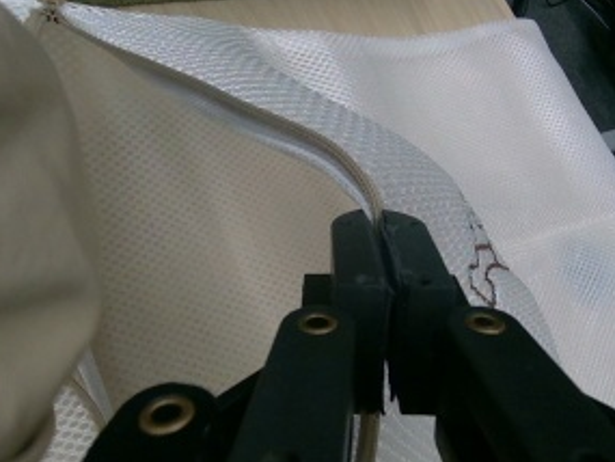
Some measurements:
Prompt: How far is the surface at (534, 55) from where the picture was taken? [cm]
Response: 38.7 centimetres

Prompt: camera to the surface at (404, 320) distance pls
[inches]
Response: 3.0 inches

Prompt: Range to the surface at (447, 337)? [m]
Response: 0.070 metres

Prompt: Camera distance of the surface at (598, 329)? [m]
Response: 0.309 metres

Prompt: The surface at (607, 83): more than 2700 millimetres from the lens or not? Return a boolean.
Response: False

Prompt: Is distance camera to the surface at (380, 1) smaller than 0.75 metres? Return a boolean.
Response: True

